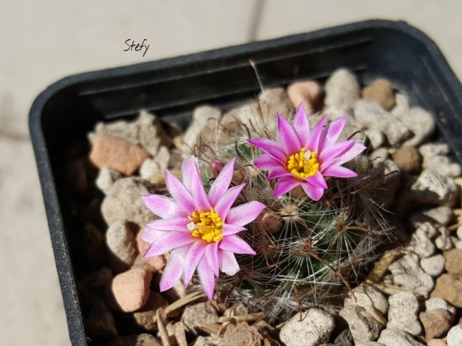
[request] The small cactus plant is how far from the camera?
[reply] 16.4 cm
[request] How much farther from the camera is the tan pebble at (116,154) than the flower center at (206,226)?
[reply] 4.6 cm
[request] Need depth of the pink cactus flower at (199,226) from the camera.
[reply] 15.6 cm
[request] Estimate how far from the lens the flower petal at (194,184) is.
[reply] 15.7 cm
